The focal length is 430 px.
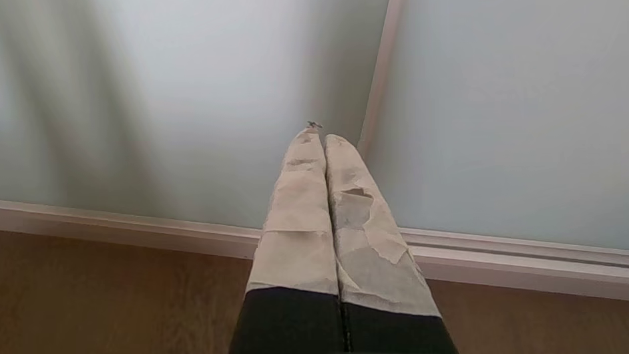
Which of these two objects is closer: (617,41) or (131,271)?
(617,41)

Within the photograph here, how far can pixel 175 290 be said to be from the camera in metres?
0.815

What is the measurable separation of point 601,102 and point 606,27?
10.6cm

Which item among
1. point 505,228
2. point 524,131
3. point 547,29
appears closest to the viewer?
point 547,29

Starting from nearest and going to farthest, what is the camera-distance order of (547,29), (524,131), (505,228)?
(547,29)
(524,131)
(505,228)

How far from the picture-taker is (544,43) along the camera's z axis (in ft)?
1.642

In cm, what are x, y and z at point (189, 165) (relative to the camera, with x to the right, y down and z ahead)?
(-20.6, -1.9, 69.9)

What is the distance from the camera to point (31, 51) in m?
0.551

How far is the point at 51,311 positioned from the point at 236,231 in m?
0.371

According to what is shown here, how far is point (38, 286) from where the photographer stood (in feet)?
2.599

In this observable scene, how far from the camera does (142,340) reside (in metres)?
0.752

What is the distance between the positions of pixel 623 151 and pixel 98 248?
2.994 feet

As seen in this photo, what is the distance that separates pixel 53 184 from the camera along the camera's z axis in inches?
30.22

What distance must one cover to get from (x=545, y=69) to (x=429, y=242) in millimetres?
372

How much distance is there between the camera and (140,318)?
77.6 cm

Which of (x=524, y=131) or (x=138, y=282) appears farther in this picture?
(x=138, y=282)

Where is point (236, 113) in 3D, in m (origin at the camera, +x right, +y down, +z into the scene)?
(-0.113, -0.089, 0.609)

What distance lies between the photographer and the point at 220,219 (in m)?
0.813

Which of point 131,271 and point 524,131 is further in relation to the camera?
point 131,271

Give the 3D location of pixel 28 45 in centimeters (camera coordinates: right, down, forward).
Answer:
(-38.3, -17.5, 54.4)

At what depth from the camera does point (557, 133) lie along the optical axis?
59.8 cm

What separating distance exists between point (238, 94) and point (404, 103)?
0.222 metres

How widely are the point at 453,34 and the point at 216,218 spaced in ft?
1.711
